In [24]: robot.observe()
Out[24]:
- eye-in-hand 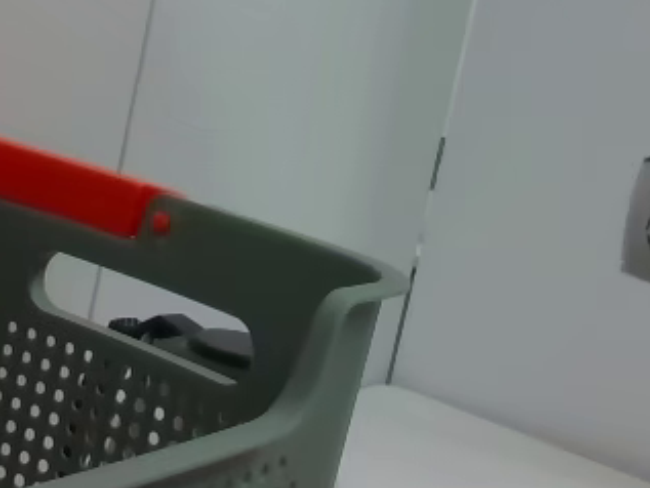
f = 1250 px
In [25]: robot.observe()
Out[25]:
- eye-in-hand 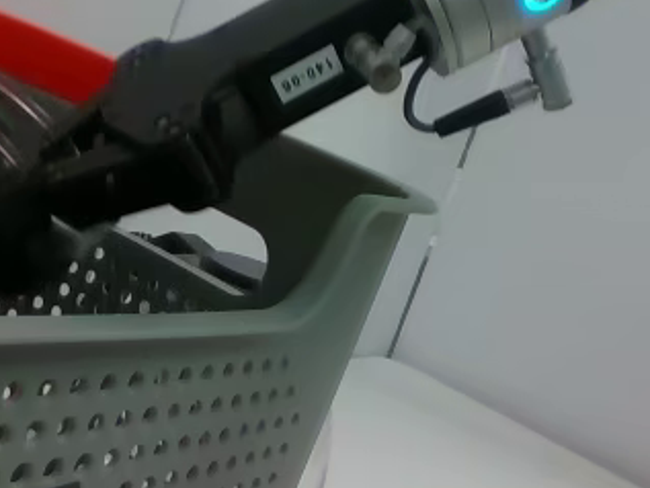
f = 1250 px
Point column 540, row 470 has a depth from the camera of 0.885 m.
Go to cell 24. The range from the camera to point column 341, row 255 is 0.445 m.
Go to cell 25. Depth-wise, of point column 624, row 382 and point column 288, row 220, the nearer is point column 288, row 220.
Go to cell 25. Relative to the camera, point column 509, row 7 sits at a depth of 0.390 m.
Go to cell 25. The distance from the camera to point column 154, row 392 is 0.312 m.
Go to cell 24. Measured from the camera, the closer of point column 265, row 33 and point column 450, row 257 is point column 265, row 33.
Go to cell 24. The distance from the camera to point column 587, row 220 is 0.971 m.
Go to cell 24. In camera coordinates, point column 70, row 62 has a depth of 0.622 m.
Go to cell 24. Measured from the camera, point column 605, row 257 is 0.966 m away.
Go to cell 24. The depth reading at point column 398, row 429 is 0.936 m.
